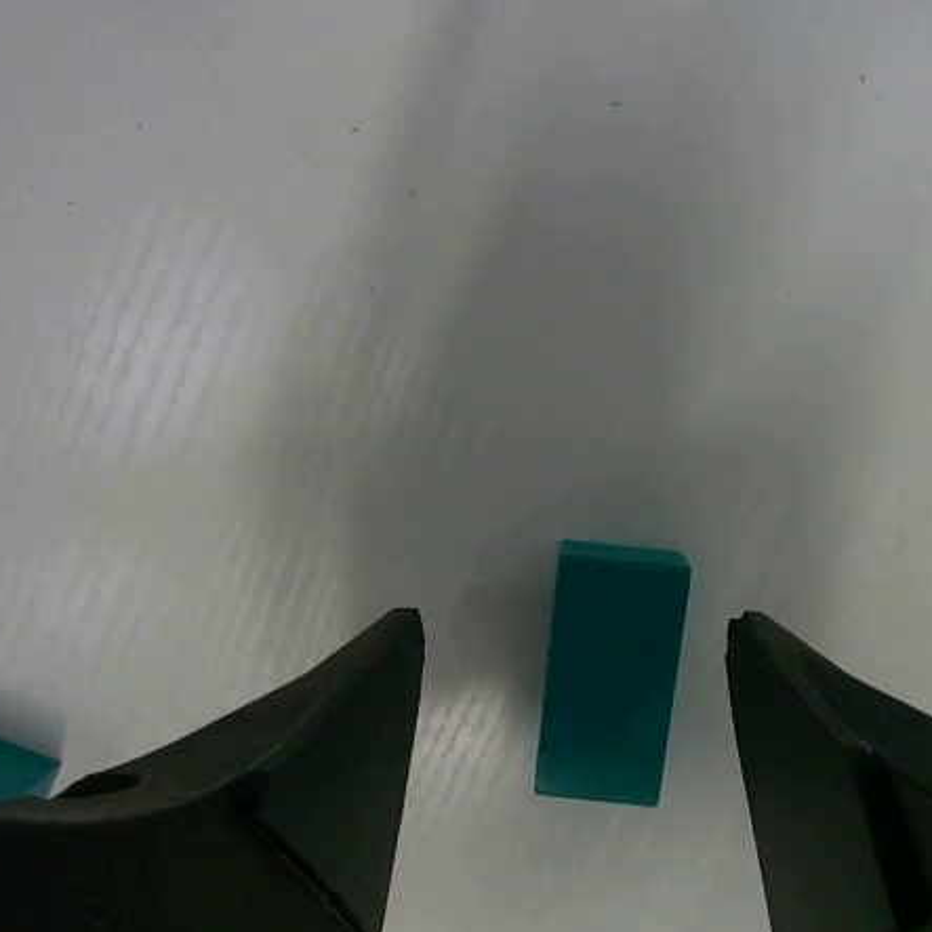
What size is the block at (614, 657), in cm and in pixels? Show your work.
True size ≈ 4.9 cm
Edges: (598, 801), (627, 548)
Size in the image = √((627 - 598)² + (801 - 548)²) = 255 px
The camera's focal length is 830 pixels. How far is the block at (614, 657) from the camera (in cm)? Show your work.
Depth = focal length · true size / size in the image = 830 · 4.9 / 255 = 15.9 cm
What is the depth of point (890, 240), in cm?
15.6
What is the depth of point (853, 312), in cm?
15.8
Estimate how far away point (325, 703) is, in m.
0.10
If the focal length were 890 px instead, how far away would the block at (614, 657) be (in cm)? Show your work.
Depth = focal length · true size / size in the image = 890 · 4.9 / 255 = 17.1 cm
